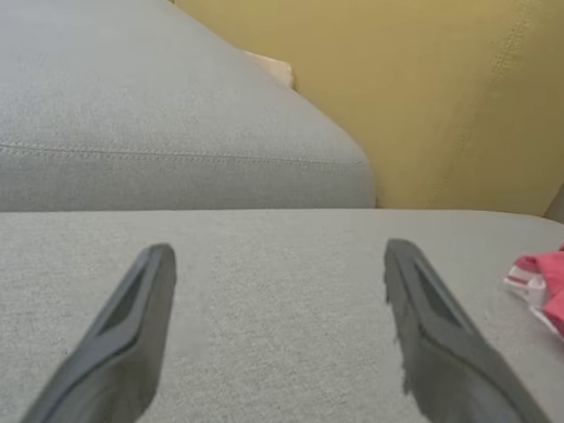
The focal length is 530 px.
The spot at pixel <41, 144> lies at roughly 20 inches from the camera.
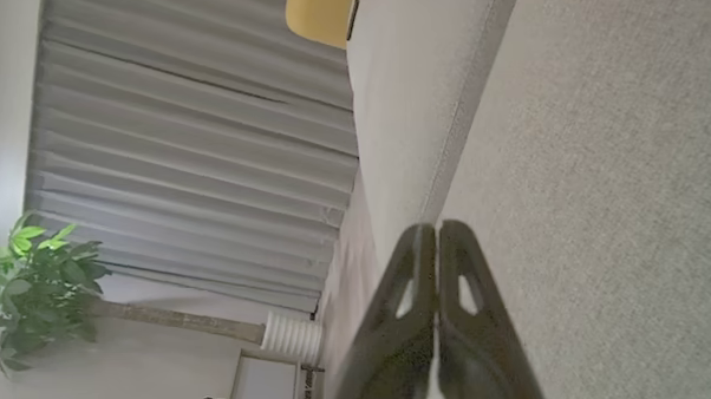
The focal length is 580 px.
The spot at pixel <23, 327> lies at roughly 135 inches from the camera.
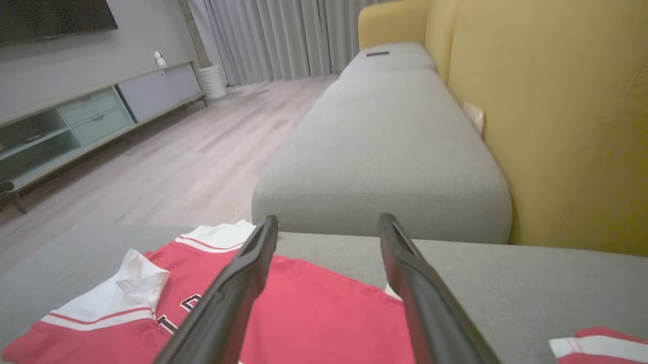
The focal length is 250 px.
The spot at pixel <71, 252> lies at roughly 17 inches from the camera.
